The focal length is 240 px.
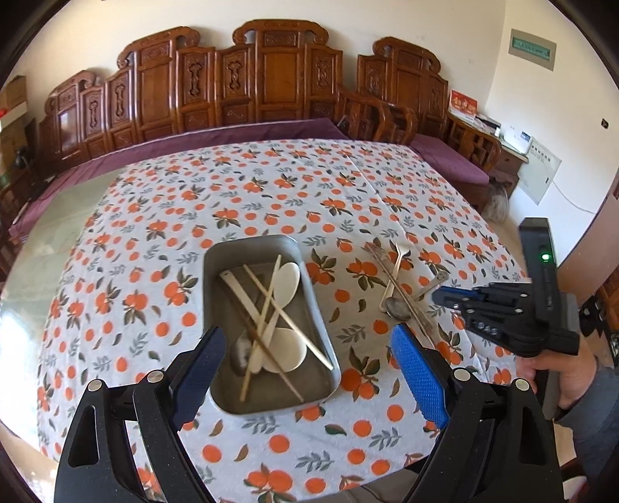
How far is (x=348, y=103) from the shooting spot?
1.016m

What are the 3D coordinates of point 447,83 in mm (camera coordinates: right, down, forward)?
(975, -1265, 1094)

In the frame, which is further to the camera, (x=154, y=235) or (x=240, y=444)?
(x=154, y=235)

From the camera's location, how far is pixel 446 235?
433 mm

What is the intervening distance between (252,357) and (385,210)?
377 mm

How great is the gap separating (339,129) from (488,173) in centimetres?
94.7

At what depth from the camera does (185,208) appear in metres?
0.416

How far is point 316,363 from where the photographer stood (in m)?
0.256

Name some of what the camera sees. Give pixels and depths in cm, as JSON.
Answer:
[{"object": "metal spoon", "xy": [242, 351], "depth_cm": 24.9}, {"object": "grey rectangular metal tray", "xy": [217, 264], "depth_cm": 30.3}]

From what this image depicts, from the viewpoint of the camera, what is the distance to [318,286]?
328 mm

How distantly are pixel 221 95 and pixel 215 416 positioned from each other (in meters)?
1.362

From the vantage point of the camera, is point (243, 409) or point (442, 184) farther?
point (442, 184)

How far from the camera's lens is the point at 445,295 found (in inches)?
9.35

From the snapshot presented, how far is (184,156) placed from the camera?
57.6cm

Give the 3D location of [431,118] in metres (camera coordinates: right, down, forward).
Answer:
(0.841, -0.994, 1.248)

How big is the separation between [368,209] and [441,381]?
1.381 ft

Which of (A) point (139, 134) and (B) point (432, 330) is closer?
(B) point (432, 330)

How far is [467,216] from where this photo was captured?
19.52 inches
